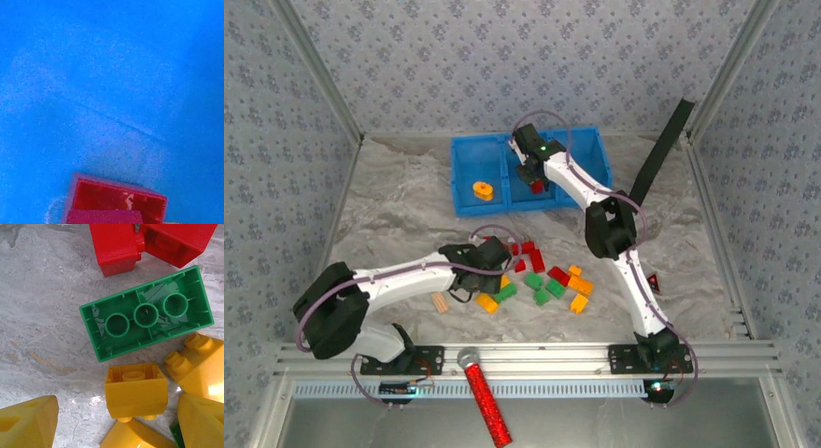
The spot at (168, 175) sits 14.4 centimetres from the camera.
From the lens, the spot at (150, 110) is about 14.4 centimetres away.
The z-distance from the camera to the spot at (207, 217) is 14.7 centimetres.
